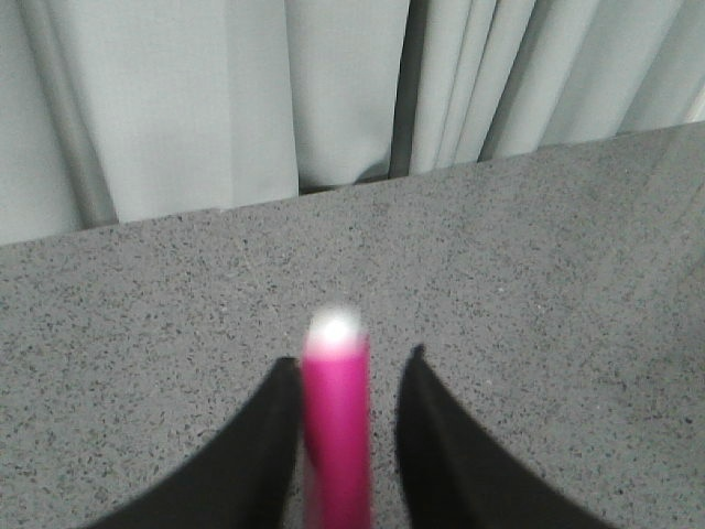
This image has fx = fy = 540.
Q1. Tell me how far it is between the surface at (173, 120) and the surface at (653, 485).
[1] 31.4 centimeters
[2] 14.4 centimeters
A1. [1]

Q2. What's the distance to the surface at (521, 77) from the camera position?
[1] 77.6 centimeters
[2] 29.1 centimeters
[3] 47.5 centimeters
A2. [3]

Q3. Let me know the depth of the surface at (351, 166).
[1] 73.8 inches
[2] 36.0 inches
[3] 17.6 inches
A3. [3]

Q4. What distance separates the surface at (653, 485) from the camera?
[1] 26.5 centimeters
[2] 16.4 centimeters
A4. [1]

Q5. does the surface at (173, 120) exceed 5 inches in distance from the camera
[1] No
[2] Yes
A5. [2]

